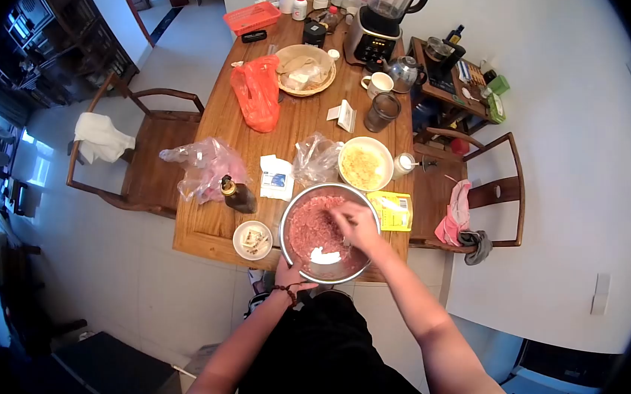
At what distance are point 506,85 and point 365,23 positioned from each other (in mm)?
1079

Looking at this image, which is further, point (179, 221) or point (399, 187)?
point (399, 187)

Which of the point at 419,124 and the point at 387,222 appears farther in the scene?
the point at 419,124

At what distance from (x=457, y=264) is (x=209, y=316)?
1781mm

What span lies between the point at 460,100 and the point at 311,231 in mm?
1129

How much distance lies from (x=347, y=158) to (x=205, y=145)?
0.419 metres

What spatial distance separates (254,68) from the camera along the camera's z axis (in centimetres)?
65.2

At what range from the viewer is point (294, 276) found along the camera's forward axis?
51.6cm

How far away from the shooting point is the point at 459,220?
110.7cm

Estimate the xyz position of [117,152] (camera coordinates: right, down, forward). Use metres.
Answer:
(-0.908, -0.193, 0.742)

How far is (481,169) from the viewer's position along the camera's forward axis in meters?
1.234

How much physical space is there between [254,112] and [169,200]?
0.686 m

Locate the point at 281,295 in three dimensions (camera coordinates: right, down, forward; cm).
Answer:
(-7.5, 21.8, 47.3)

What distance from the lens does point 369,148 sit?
73.8 cm

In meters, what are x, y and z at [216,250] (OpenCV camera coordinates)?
(-0.311, 0.170, 0.664)

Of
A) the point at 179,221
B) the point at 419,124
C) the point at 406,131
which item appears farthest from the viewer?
the point at 419,124

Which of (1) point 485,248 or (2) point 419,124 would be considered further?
(2) point 419,124

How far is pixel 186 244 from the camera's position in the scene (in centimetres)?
65.2

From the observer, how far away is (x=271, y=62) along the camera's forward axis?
64.8 cm

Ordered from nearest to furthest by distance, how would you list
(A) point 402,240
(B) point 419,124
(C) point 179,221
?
1. (C) point 179,221
2. (A) point 402,240
3. (B) point 419,124

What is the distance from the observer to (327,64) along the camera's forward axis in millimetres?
751

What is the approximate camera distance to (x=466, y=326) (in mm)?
1075

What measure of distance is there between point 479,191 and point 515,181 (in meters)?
0.252
